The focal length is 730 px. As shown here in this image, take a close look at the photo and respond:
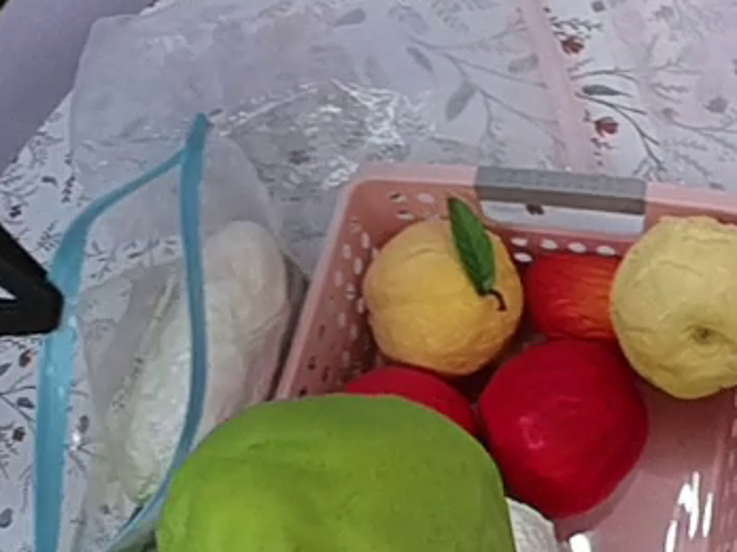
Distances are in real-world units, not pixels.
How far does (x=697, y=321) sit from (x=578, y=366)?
0.207ft

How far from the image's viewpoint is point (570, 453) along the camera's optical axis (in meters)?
0.28

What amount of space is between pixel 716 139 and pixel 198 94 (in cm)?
37.4

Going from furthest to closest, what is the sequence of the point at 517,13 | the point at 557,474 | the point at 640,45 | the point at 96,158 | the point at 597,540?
the point at 96,158 > the point at 517,13 > the point at 640,45 > the point at 597,540 > the point at 557,474

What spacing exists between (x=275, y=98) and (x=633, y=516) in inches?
14.49

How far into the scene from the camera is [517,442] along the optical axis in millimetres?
289

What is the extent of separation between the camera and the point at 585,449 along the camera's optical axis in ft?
0.91

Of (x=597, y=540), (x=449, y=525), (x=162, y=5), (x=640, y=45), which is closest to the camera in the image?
(x=449, y=525)

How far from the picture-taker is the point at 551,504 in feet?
0.94

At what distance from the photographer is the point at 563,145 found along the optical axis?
0.43 metres

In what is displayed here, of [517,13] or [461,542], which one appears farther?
[517,13]

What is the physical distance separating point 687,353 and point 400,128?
27.2 cm

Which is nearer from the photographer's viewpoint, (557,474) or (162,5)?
(557,474)

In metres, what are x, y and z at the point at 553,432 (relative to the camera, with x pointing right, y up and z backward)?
(0.075, -0.063, -0.282)

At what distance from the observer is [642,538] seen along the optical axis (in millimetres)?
311

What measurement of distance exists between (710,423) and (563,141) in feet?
0.63

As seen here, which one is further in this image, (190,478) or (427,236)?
(427,236)

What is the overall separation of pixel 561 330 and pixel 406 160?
0.566 feet

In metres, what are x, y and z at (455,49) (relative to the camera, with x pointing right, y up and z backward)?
(0.061, 0.158, -0.489)

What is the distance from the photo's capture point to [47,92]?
63.9 centimetres

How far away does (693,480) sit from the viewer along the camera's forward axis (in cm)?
31.6

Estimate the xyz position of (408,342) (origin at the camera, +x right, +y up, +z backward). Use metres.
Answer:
(0.018, -0.030, -0.327)

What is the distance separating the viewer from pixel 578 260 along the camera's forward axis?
33.8cm
